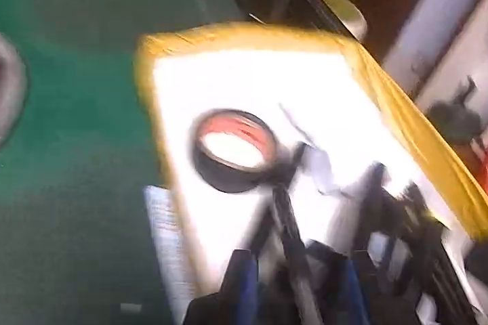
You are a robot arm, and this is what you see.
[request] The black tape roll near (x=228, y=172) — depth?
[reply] I'd estimate 248 millimeters.
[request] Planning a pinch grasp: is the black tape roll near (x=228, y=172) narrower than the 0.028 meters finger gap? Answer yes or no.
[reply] no
